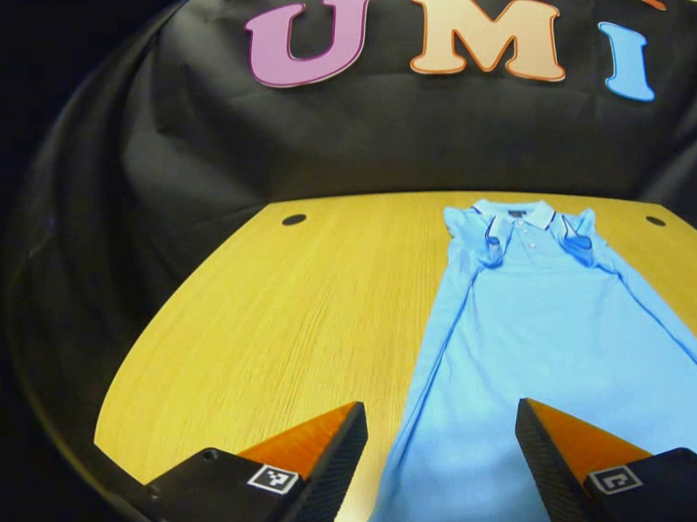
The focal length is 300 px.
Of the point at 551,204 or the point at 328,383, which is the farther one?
the point at 551,204

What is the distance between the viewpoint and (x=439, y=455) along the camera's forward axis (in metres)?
0.181

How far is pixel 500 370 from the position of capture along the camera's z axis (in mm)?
232

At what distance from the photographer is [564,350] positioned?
22.5 centimetres

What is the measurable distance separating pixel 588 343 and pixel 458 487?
21.3 centimetres

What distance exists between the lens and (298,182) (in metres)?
0.695

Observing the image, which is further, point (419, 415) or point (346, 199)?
point (346, 199)

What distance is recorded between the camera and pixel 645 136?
386mm

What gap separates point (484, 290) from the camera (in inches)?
13.00

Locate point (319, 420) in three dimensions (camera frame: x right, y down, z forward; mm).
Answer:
(-20, 84, 123)

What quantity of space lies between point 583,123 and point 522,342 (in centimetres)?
59.5

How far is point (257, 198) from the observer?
2.429 feet

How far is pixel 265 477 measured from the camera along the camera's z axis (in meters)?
0.069

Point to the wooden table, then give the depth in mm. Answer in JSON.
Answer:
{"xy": [287, 317], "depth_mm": 365}

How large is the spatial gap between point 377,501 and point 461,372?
0.157 metres

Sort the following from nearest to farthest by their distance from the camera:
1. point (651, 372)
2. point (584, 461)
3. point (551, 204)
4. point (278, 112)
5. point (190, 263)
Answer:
point (584, 461)
point (651, 372)
point (551, 204)
point (278, 112)
point (190, 263)

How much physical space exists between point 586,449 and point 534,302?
271 millimetres

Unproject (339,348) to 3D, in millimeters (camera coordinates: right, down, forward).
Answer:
(-14, 103, 306)
